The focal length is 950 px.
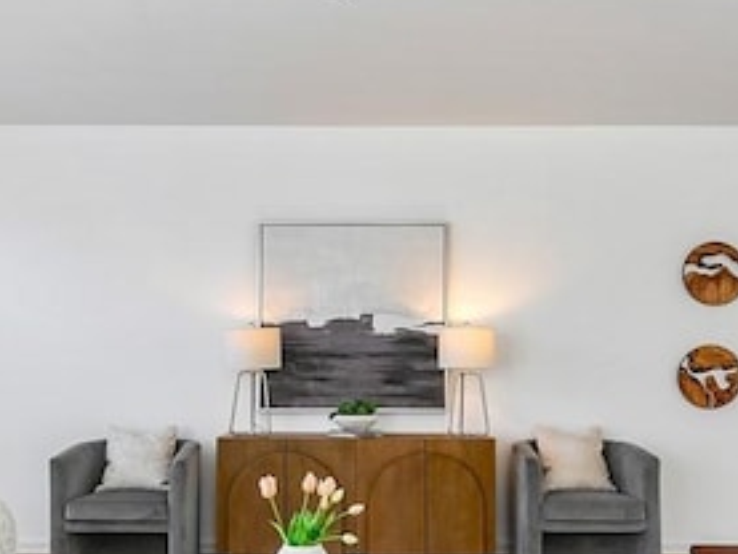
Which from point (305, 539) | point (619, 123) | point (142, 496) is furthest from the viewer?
point (619, 123)

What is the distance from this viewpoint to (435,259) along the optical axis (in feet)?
19.8

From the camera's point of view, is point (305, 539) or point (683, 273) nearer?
point (305, 539)

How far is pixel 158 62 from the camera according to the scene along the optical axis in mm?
4852

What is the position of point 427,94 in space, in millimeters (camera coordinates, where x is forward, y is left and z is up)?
(5394, -317, 996)

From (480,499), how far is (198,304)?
84.0 inches

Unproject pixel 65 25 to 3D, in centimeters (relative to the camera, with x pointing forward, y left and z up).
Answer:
(434, 137, 112)

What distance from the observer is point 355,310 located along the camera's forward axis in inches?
235

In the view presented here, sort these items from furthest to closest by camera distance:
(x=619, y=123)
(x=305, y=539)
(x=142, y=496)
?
(x=619, y=123) > (x=142, y=496) > (x=305, y=539)

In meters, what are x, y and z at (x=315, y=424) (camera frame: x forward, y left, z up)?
(5.93, 0.34, -0.94)

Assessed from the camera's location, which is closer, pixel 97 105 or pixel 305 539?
pixel 305 539

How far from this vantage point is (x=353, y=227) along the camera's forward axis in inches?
238

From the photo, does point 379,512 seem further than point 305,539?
Yes

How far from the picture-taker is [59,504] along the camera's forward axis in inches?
200

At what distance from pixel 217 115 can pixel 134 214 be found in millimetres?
834

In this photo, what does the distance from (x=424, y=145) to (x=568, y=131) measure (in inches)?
35.9

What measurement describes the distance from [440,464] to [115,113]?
286 centimetres

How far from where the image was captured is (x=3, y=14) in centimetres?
421

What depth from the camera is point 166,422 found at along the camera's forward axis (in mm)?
5924

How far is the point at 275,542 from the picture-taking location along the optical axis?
17.4 feet

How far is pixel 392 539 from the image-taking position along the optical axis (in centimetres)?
535

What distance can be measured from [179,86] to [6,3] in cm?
127

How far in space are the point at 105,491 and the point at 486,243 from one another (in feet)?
9.07
